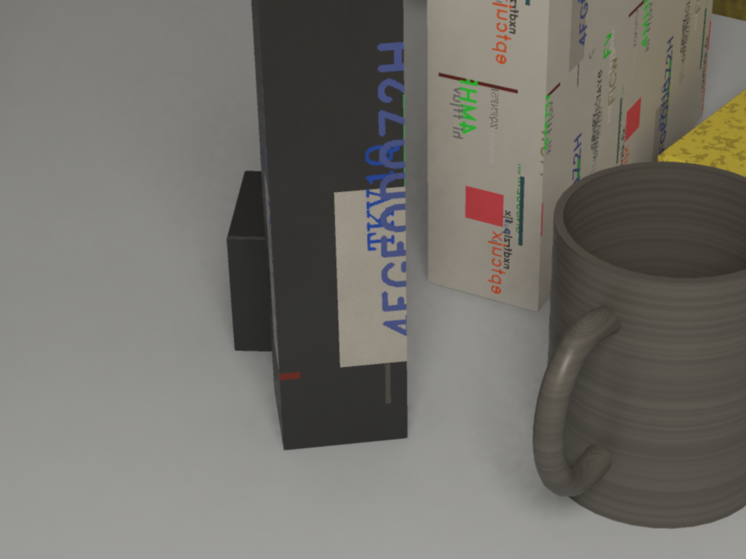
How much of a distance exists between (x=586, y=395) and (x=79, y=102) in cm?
38.3

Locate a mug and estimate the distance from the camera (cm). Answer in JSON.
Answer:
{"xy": [648, 346], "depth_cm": 56.6}

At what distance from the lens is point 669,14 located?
30.36 inches

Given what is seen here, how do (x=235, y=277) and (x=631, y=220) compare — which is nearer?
(x=631, y=220)

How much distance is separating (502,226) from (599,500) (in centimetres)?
13.8

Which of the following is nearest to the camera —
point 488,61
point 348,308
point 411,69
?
point 348,308

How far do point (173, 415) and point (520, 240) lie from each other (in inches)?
5.98

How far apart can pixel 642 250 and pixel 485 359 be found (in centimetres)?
8.7

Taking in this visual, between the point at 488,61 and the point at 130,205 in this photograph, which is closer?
the point at 488,61

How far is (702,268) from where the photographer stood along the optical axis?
0.632 metres

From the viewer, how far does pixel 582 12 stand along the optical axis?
676mm

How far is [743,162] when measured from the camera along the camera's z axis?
0.763m

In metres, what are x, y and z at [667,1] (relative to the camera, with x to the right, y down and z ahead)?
(0.126, -0.119, 0.764)

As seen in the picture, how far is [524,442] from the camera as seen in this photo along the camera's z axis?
0.645m

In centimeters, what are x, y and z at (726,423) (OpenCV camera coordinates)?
(11.5, 4.7, 58.4)

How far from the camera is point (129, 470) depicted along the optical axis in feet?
2.085

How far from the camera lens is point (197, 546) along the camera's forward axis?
0.600 meters

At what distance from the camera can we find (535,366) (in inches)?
26.96
